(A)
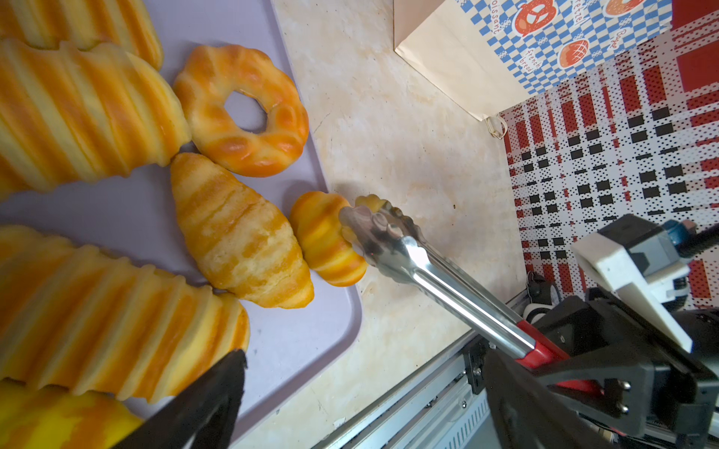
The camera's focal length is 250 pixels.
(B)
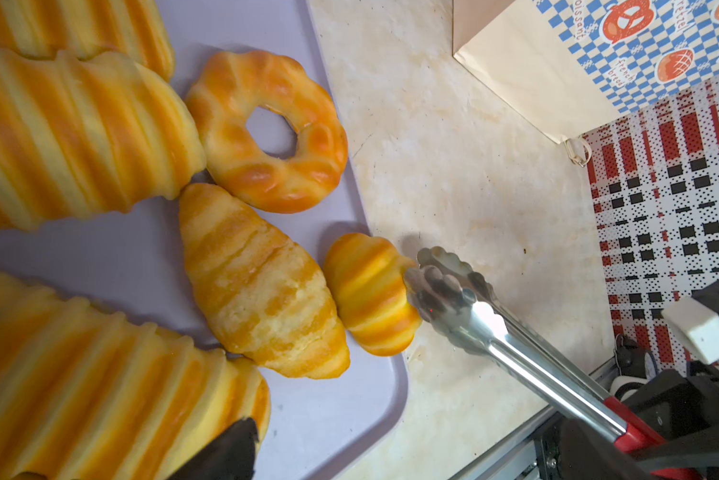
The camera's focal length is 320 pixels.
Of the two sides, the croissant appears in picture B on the left.
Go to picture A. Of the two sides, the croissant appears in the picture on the left.
